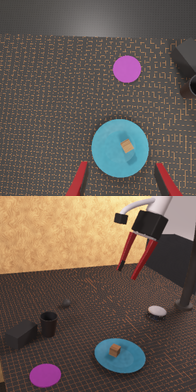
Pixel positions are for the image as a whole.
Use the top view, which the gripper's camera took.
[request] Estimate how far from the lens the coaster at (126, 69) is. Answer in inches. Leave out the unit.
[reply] 18.8
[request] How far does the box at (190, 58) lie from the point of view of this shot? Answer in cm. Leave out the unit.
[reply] 40.3
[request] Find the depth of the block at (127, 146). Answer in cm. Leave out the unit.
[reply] 40.6
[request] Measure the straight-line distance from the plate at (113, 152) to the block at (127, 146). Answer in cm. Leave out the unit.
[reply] 5.7
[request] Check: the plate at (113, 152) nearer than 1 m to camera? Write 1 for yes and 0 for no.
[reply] 1
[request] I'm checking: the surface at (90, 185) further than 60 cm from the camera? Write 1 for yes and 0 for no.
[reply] 0
